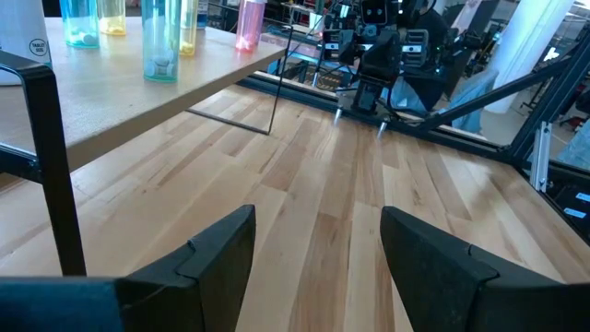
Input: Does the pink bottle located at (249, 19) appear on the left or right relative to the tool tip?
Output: Left
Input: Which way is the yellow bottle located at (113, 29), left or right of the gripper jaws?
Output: Left
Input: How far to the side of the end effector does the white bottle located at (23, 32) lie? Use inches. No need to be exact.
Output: Left by 6 inches
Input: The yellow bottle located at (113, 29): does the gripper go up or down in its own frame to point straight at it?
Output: Up
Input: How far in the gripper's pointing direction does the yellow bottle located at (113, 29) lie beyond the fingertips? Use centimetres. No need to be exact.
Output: 22 centimetres
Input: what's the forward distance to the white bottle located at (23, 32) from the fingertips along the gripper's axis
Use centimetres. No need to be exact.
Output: 6 centimetres
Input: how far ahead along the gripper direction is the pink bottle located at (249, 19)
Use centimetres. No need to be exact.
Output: 28 centimetres
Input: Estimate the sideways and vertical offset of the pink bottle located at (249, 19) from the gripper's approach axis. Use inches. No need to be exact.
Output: Left by 3 inches / up by 4 inches
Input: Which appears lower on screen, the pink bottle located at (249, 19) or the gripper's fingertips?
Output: The gripper's fingertips
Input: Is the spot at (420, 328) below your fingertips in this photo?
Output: Yes
